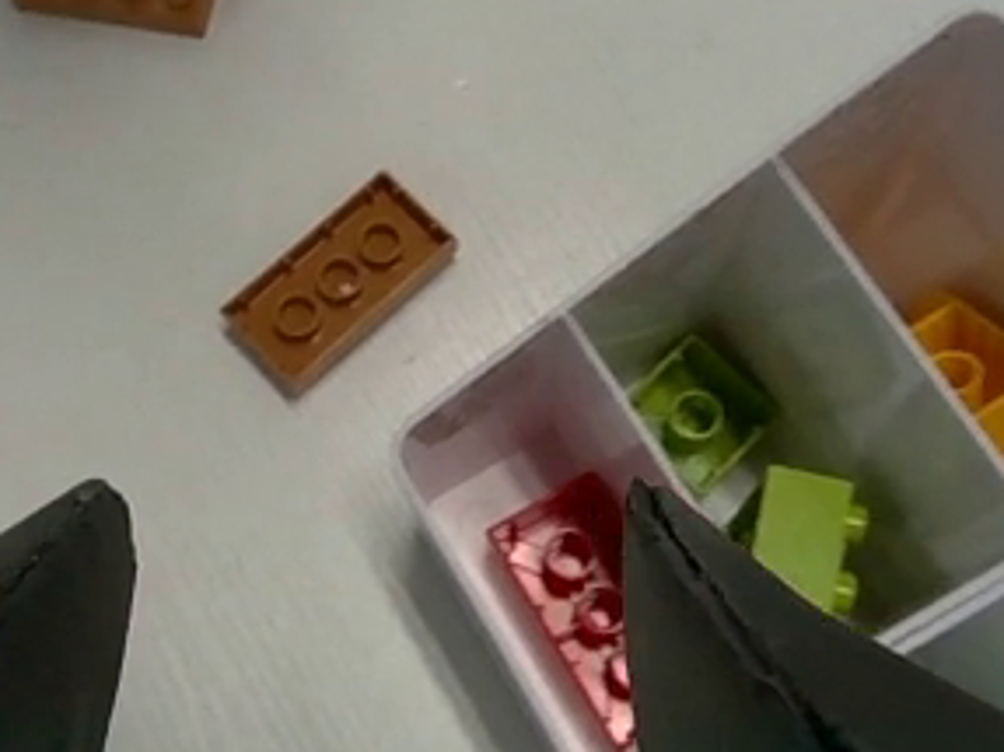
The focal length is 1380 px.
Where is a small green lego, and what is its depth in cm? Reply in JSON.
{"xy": [697, 400], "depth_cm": 36.1}
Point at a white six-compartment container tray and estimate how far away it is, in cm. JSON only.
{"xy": [963, 180], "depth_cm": 30.6}
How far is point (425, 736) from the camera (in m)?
0.361
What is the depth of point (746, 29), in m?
0.423
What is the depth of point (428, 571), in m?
0.375
